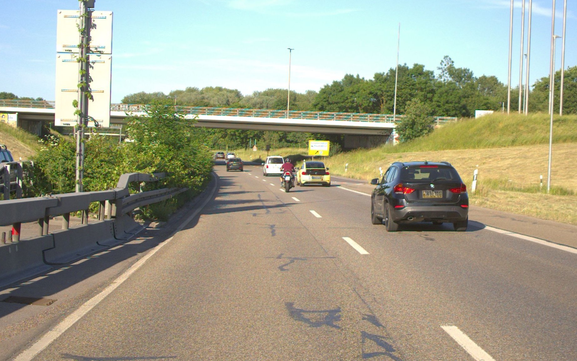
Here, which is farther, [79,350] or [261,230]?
[261,230]

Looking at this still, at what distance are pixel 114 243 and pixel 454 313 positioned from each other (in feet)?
28.8

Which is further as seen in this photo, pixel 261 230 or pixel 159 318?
pixel 261 230

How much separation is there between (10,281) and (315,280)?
3791 millimetres

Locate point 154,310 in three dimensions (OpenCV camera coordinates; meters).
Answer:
(-1.36, 1.31, 10.87)

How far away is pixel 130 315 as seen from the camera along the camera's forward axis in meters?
10.5

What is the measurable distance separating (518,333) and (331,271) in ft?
17.6

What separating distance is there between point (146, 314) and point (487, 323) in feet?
10.8

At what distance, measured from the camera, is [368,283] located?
13.3 meters

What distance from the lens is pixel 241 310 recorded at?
10941mm

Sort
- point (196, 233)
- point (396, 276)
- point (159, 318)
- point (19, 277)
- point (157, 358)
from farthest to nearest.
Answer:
point (196, 233)
point (396, 276)
point (19, 277)
point (159, 318)
point (157, 358)

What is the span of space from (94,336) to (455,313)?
366 centimetres

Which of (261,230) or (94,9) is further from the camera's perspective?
(94,9)

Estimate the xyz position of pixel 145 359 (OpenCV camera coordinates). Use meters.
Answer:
(-1.10, 1.36, 8.20)

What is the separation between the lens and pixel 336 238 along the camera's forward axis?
68.3 ft

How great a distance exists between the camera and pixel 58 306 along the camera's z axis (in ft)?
35.8

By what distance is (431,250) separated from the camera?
18.3 metres

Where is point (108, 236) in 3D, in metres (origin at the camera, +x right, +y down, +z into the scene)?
(-3.10, 0.96, 18.42)

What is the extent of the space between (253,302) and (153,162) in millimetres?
17336

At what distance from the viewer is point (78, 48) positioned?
25436mm

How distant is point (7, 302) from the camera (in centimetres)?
1084

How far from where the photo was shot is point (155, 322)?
32.6 feet

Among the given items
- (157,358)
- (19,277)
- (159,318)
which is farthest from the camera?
(19,277)
